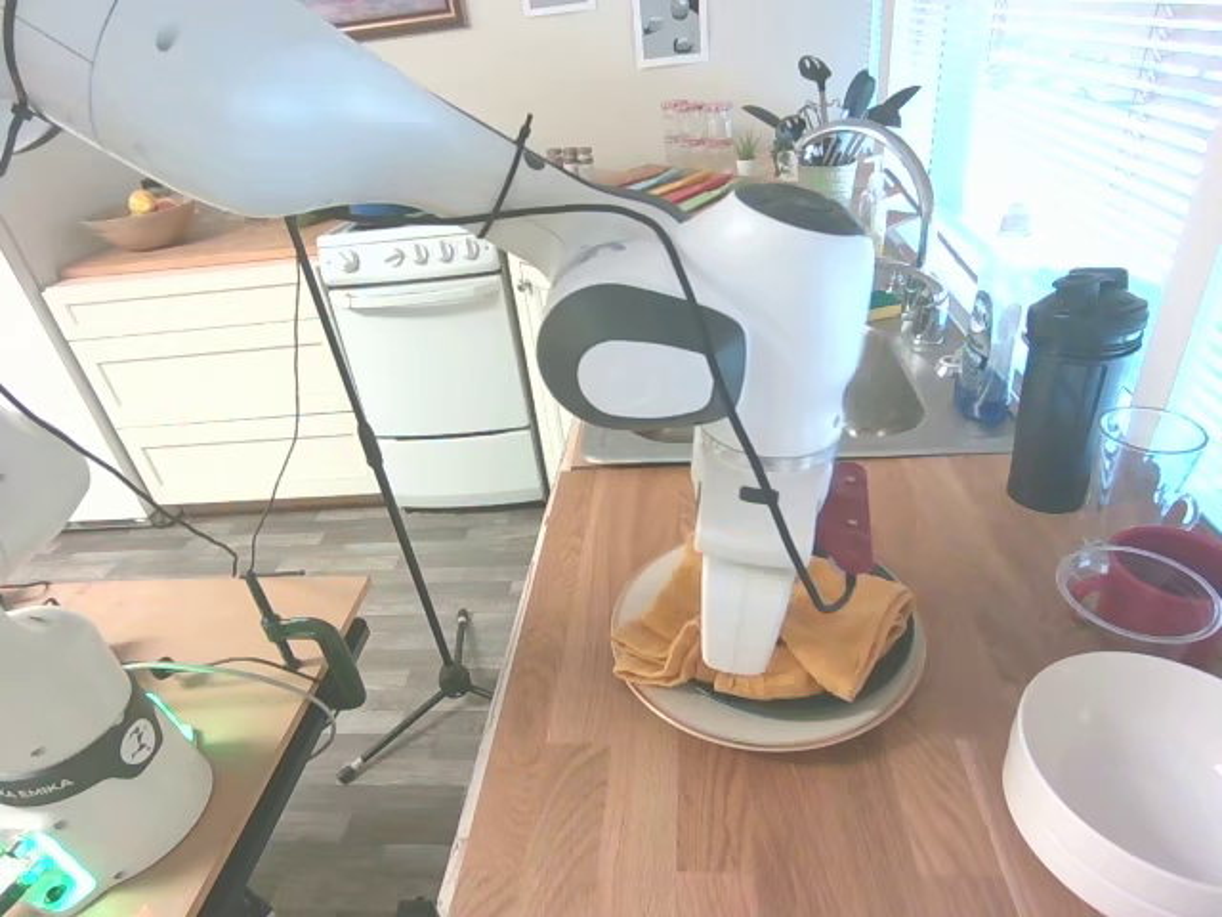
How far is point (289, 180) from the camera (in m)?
0.353
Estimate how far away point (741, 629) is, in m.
0.412
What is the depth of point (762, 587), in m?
0.403
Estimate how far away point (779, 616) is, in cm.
40.4
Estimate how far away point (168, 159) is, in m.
0.329
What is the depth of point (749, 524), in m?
0.399
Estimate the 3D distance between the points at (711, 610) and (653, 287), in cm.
17.9
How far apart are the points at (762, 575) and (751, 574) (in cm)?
0.6
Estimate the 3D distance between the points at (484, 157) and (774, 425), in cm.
22.9
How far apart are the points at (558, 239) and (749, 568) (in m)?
0.234
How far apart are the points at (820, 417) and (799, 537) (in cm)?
6.6
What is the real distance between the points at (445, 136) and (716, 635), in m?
0.321
